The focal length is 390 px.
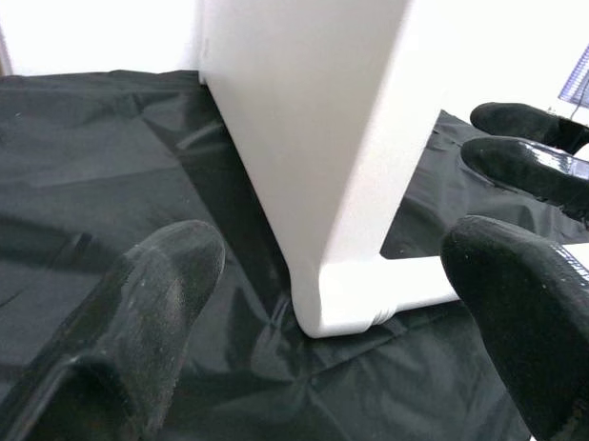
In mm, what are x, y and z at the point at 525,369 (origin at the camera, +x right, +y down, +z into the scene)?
(43, 28, 71)

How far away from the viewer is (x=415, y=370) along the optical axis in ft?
0.856

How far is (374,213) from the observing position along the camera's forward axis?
0.746 ft

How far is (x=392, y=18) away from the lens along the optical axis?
0.172m

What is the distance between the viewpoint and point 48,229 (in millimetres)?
301

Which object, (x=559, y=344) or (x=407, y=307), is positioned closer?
(x=559, y=344)

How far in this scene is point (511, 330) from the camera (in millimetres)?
75

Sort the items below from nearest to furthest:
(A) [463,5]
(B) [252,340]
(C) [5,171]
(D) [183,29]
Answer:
(A) [463,5], (B) [252,340], (C) [5,171], (D) [183,29]

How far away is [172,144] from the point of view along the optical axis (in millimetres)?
444

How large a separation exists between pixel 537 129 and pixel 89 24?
1.675ft

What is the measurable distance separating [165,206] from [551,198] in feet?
0.959

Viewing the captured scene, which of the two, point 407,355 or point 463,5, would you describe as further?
point 407,355

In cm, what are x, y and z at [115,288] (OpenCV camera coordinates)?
(-3.0, 1.2, 6.6)

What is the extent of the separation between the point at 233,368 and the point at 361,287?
0.096 metres

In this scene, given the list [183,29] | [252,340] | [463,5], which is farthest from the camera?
[183,29]

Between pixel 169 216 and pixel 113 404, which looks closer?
pixel 113 404

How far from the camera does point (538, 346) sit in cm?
6.8

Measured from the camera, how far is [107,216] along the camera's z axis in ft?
1.064

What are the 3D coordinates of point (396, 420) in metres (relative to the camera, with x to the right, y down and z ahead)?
(0.061, 0.120, 0.230)

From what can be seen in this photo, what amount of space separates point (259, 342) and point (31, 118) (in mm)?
364

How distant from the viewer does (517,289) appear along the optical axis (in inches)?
2.89

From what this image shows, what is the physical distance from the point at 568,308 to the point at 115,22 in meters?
0.582

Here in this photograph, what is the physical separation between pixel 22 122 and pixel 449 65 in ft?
1.422
